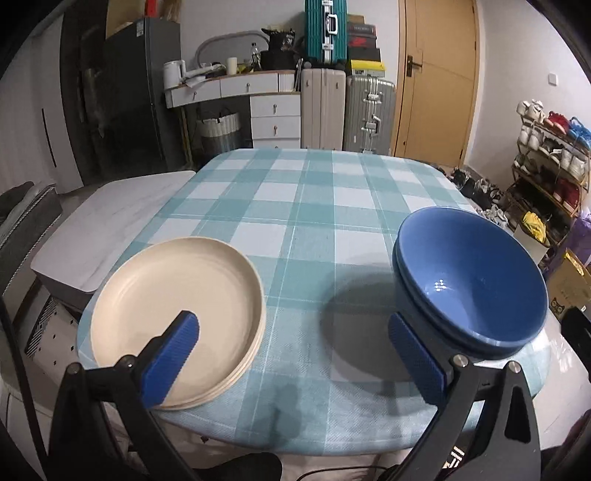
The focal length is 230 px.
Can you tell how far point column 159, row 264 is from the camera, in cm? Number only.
25

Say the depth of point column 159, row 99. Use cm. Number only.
123

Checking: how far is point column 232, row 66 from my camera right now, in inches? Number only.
45

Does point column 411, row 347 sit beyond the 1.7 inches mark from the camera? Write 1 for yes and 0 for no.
1

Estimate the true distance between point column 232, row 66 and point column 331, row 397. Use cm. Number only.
171

